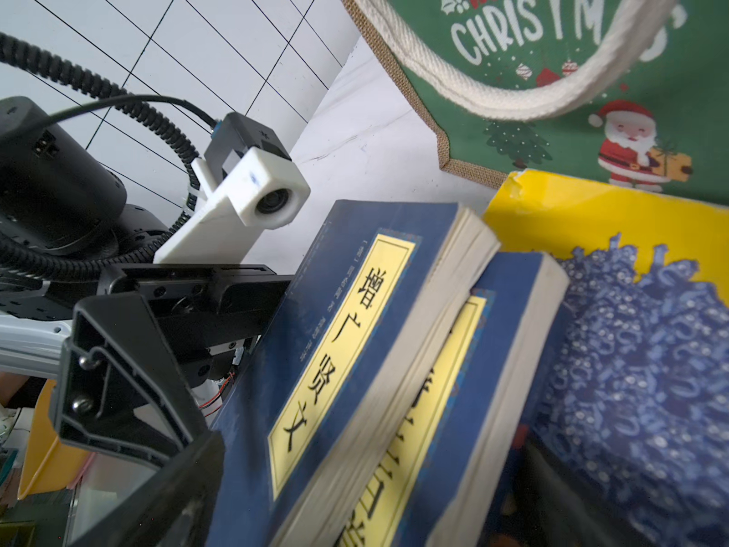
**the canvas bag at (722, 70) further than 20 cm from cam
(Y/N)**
N

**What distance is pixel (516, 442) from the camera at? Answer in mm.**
80 mm

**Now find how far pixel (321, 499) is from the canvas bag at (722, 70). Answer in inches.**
7.4 in

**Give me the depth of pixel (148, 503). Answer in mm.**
65 mm

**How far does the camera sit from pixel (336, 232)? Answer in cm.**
16.5 cm

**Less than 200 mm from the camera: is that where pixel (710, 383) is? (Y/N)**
Y

